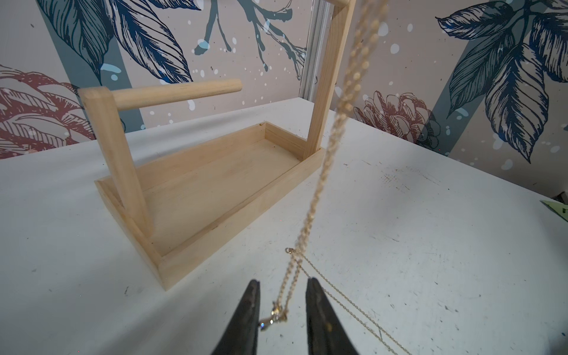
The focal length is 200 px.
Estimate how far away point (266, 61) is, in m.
0.619
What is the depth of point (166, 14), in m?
0.396
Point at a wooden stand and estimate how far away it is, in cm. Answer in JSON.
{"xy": [182, 202], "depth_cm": 27.2}
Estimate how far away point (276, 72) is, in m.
0.672
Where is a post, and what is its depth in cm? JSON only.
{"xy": [97, 99], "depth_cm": 14.0}
